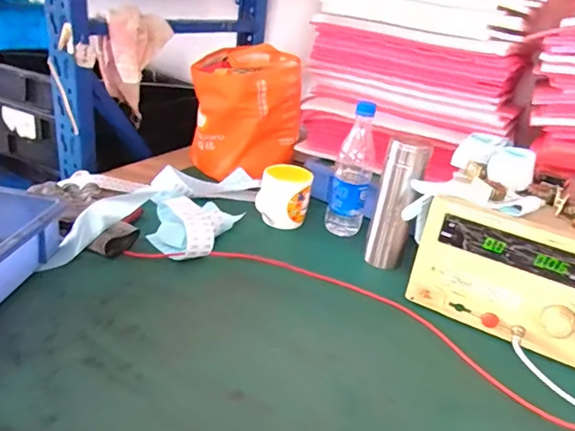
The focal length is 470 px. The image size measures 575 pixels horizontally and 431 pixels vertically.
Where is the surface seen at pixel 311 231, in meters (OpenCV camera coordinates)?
(0.042, 0.028, 0.829)

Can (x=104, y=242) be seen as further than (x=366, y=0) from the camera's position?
No

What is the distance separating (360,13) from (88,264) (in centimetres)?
67.3

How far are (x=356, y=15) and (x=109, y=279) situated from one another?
2.200 feet

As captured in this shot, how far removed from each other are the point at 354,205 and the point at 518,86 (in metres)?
0.530

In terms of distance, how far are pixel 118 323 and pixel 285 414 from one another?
222 millimetres

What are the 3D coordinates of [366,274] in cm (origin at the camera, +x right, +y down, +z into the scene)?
(12.5, 9.3, 74.8)

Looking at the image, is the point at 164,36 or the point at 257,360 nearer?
the point at 257,360

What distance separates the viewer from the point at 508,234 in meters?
0.575

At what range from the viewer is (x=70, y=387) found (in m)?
0.463

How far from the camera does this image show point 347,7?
92.5cm

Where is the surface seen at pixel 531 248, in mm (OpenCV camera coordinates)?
(291, 39, 565)

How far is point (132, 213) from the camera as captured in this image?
73.7 centimetres

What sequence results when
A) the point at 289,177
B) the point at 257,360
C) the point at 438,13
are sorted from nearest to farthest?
the point at 257,360 < the point at 289,177 < the point at 438,13

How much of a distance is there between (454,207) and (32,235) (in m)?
0.519

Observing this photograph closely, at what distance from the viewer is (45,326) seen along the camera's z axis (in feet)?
1.728

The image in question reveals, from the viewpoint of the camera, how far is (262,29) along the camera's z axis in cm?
125.1

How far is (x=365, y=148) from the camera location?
2.515 feet

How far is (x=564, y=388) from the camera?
53.6 cm

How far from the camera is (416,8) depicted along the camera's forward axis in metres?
0.885

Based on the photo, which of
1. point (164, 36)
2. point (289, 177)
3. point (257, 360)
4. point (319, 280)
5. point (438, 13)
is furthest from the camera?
point (164, 36)

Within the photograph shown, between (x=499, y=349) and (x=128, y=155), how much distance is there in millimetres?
835

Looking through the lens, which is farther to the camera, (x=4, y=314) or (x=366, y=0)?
(x=366, y=0)
